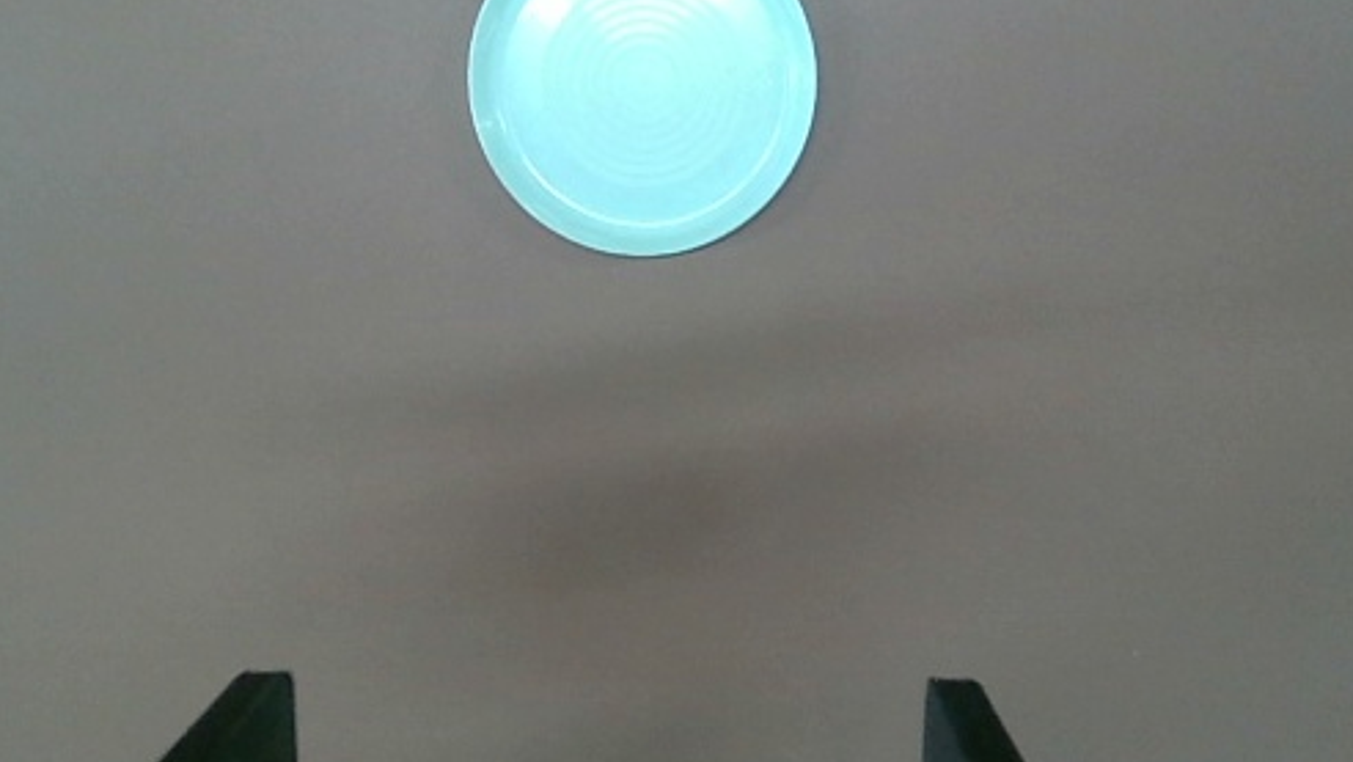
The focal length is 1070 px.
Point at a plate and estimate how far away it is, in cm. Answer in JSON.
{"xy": [644, 59], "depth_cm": 57.5}
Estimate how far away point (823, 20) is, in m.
0.572
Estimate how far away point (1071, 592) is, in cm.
62.3
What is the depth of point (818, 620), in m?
0.627
